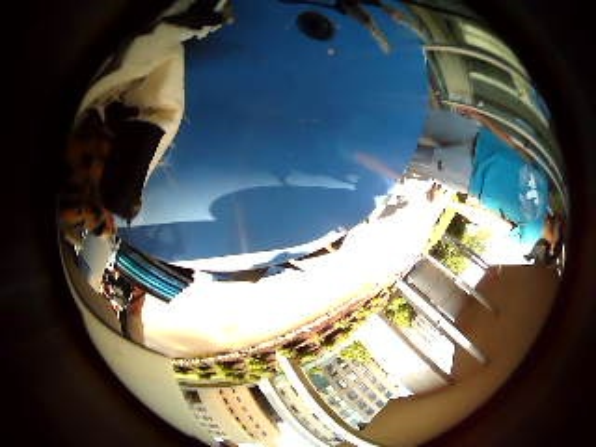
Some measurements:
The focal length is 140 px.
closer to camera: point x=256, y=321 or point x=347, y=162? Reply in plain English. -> Point x=347, y=162, I think.
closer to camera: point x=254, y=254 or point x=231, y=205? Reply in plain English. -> Point x=231, y=205, I think.
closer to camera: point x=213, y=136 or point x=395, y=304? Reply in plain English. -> Point x=213, y=136, I think.
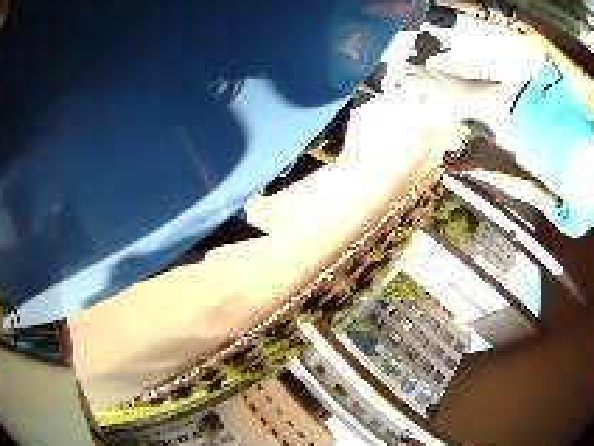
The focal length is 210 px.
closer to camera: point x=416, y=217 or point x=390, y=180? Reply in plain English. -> Point x=390, y=180, I think.
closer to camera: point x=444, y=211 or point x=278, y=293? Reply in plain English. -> Point x=278, y=293, I think.
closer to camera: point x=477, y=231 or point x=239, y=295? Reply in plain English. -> Point x=239, y=295, I think.
